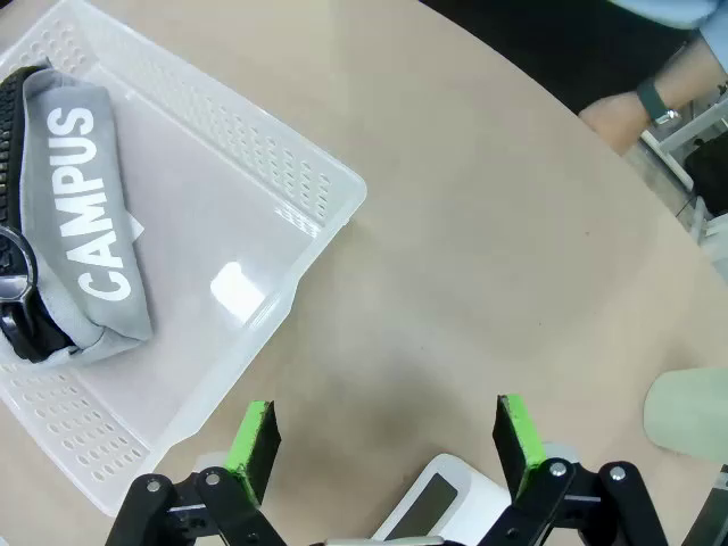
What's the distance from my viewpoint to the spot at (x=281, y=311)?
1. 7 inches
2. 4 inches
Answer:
1.
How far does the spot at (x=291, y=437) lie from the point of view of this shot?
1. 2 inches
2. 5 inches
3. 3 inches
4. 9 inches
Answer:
4.
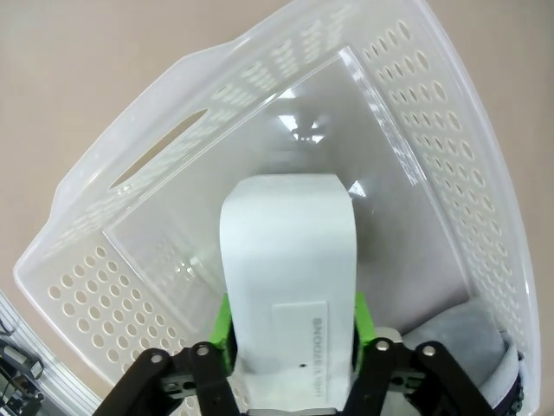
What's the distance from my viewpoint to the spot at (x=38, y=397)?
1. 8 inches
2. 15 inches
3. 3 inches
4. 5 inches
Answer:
2.
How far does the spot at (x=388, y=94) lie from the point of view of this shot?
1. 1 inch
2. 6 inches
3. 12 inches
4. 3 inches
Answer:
2.
